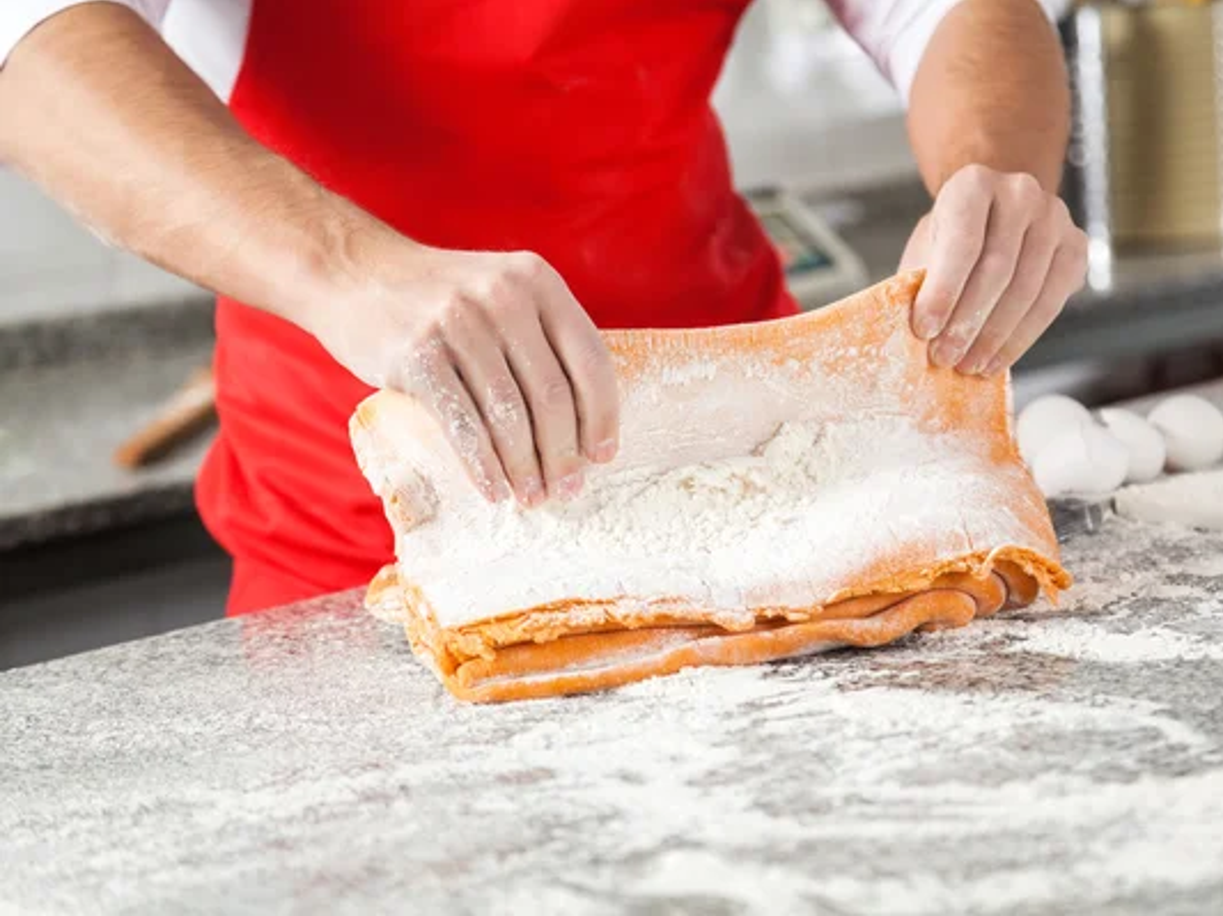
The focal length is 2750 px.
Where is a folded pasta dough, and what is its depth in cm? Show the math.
Location: (723, 515)
Opposite edges: (372, 584), (1019, 460)
Size in the image = sqrt((1019 - 372)^2 + (584 - 460)^2) = 659 px
Physical size ≈ 26.0 cm
Distance = focal length * physical size / size in the image = 2750 * 26.0 / 659 = 108.5 cm
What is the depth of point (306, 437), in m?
1.364
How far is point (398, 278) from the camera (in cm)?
104.5
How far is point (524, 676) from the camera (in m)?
1.043
